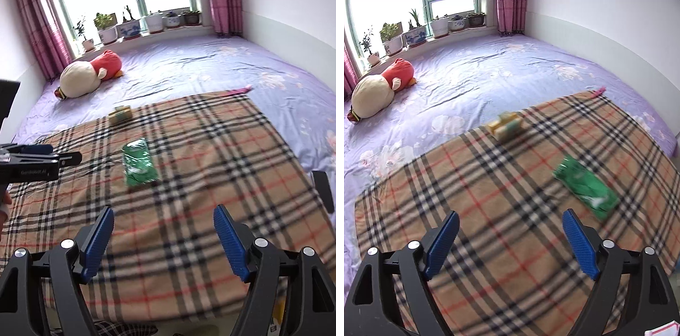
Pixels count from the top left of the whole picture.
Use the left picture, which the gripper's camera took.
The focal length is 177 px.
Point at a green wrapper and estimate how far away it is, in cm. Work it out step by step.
Location: (138, 166)
Opposite edges: (124, 167), (151, 158)
Span in pixels = √((151 - 124)² + (167 - 158)²) = 28 px
Real span ≈ 4.1 cm
Distance = focal length × real span / span in pixels = 177 × 4.1 / 28 = 25.9 cm
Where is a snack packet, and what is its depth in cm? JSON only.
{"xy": [121, 113], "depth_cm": 34.2}
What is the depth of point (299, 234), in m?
0.150
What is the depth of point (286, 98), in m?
0.704
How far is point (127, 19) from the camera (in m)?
1.293
